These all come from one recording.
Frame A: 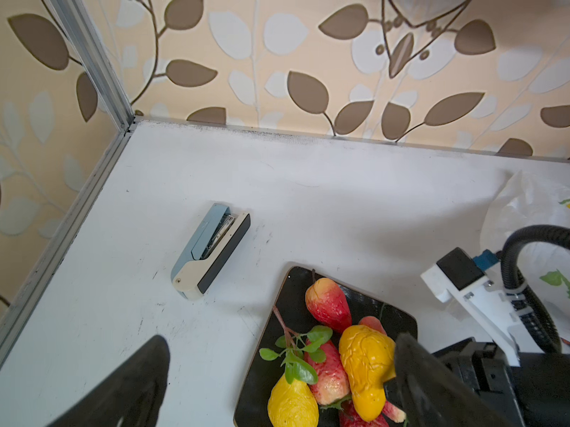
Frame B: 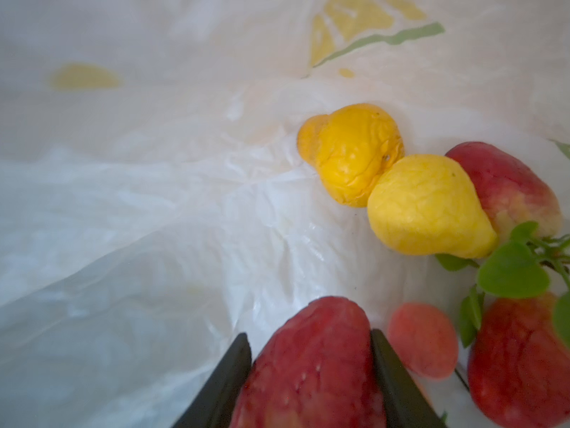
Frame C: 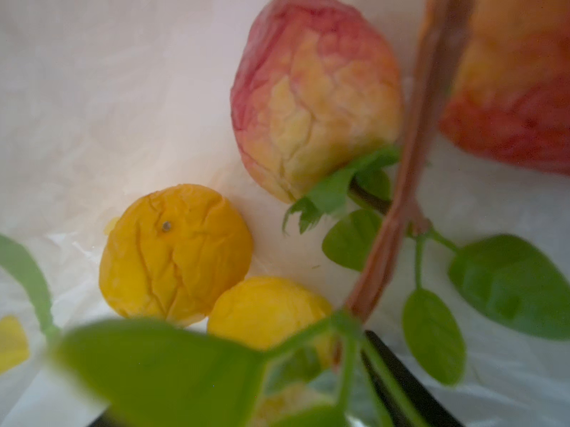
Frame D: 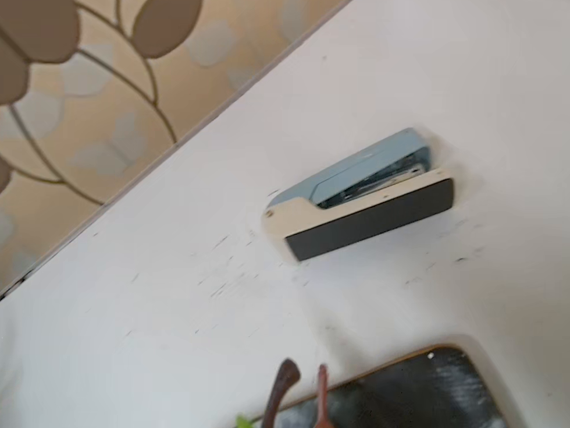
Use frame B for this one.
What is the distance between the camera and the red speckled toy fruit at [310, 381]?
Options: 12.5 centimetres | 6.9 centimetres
6.9 centimetres
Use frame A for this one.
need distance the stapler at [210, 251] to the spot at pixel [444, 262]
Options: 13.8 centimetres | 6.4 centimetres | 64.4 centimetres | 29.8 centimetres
29.8 centimetres
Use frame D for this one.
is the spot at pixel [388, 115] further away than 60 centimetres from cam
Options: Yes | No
No
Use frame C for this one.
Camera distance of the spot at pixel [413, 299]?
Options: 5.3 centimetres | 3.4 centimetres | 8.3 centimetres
8.3 centimetres
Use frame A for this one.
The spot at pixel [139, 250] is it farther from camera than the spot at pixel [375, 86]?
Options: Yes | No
No
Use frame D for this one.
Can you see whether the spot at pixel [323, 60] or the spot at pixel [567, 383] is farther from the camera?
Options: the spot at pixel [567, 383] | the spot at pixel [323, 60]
the spot at pixel [323, 60]
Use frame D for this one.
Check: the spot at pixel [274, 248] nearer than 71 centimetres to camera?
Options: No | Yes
Yes
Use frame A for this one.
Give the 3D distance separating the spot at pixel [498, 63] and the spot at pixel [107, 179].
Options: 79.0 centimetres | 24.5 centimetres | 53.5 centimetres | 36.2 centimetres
79.0 centimetres
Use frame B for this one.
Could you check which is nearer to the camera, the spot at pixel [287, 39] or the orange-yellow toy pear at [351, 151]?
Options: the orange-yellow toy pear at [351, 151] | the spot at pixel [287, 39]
the orange-yellow toy pear at [351, 151]
